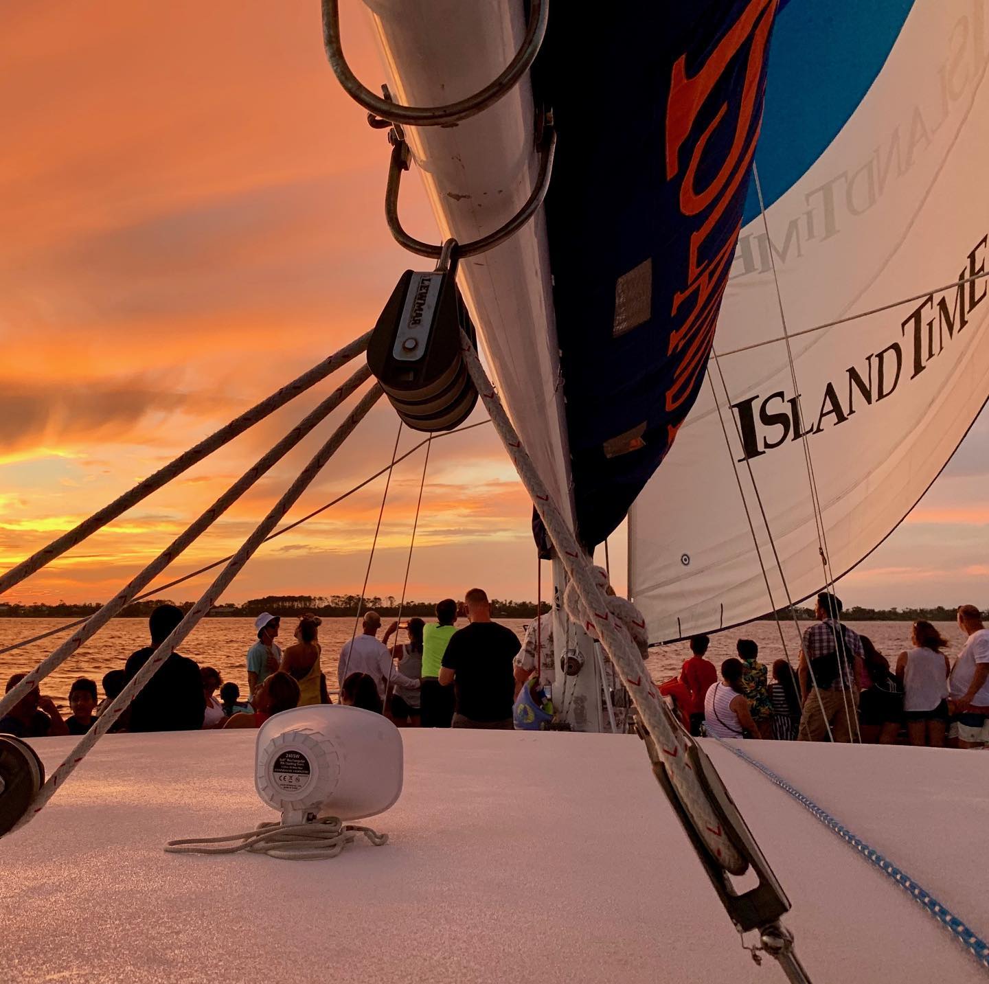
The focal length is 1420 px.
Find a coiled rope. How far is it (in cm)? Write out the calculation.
Position in the image: (284, 840)
Edges: (165, 847), (387, 835)
Size in the image = √((387 - 165)² + (847 - 835)²) = 222 px
True size ≈ 29.3 cm
Depth = focal length · true size / size in the image = 1420 · 29.3 / 222 = 187.4 cm
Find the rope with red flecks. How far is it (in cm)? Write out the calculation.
Position in the image: (611, 628)
Edges: (461, 332), (734, 873)
Size in the image = √((734 - 461)² + (873 - 332)²) = 606 px
True size ≈ 58.6 cm
Depth = focal length · true size / size in the image = 1420 · 58.6 / 606 = 137.3 cm
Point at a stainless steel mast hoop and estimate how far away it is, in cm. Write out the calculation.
Position in the image: (476, 244)
Edges: (384, 215), (549, 186)
Size in the image = √((549 - 384)² + (215 - 186)²) = 168 px
True size ≈ 17.4 cm
Depth = focal length · true size / size in the image = 1420 · 17.4 / 168 = 147.1 cm
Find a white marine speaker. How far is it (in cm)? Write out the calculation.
Position in the image: (327, 763)
Edges: (256, 763), (400, 761)
Size in the image = √((400 - 256)² + (763 - 761)²) = 144 px
True size ≈ 19.3 cm
Depth = focal length · true size / size in the image = 1420 · 19.3 / 144 = 190.3 cm
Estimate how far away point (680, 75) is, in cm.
168.9
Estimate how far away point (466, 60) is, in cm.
127.1
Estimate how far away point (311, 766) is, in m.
1.89
